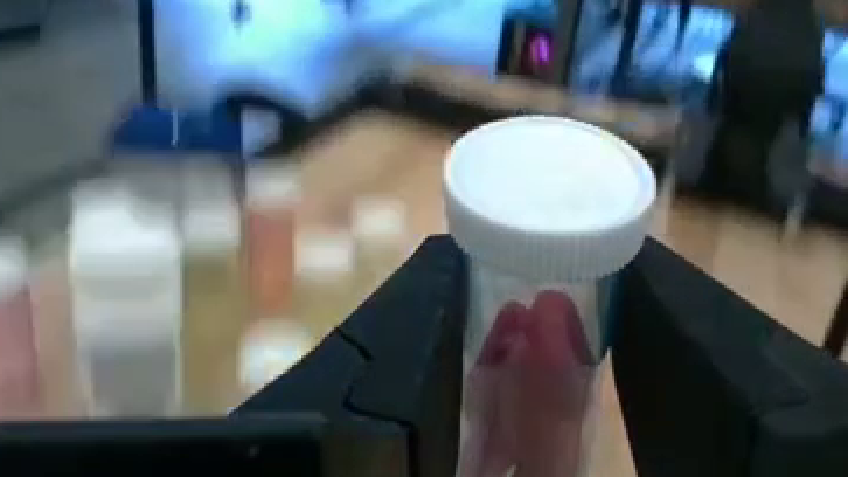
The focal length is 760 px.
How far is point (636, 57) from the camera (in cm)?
292.4
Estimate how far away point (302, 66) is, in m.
3.171
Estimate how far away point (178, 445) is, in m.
0.035
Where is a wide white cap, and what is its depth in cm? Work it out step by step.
Position in the image: (552, 188)
Edges: (445, 199), (652, 199)
Apparent size = 652 - 445 = 207 px
Real size ≈ 2.5 cm
Distance from the camera = focal length × real size / apparent size = 760 × 2.5 / 207 = 9.2 cm
